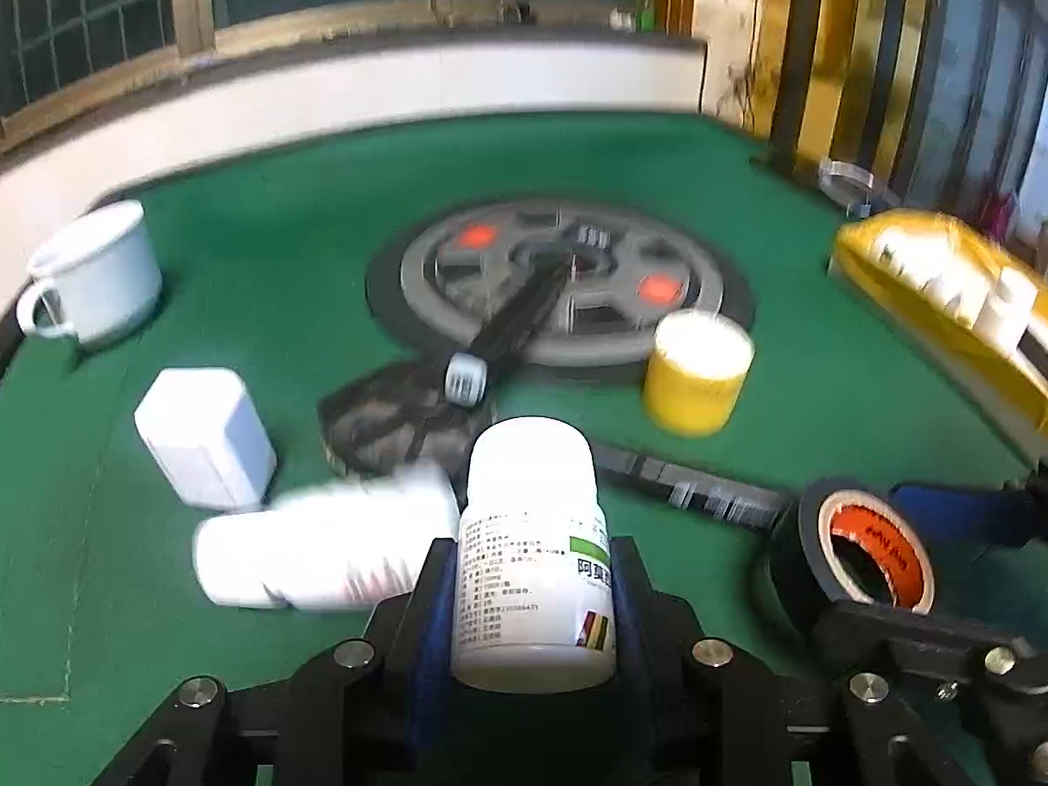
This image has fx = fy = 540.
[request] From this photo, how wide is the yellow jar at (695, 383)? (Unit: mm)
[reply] about 38 millimetres
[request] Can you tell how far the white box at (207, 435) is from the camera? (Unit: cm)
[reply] about 14.3 centimetres
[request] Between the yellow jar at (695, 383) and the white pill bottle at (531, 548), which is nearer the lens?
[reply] the white pill bottle
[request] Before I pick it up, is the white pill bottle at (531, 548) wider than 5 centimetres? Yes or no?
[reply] no
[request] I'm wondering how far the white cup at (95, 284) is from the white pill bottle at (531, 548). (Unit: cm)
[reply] about 27.9 centimetres
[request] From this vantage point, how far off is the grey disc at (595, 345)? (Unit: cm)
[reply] about 24.4 centimetres
